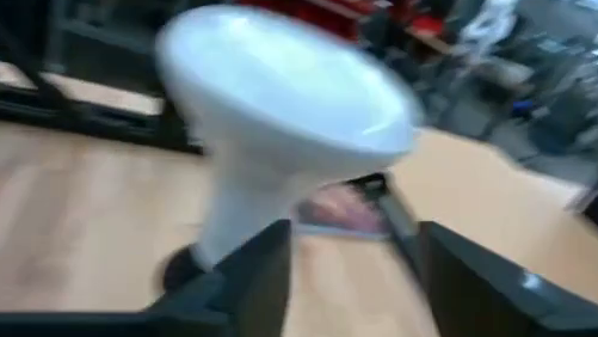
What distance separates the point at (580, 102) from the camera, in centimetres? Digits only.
432.9
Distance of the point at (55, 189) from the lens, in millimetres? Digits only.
480
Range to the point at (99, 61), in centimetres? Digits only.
226.4
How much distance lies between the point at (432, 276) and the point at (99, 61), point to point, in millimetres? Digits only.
2550
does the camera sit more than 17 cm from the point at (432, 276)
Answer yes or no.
No
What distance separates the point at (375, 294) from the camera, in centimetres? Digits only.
52.6
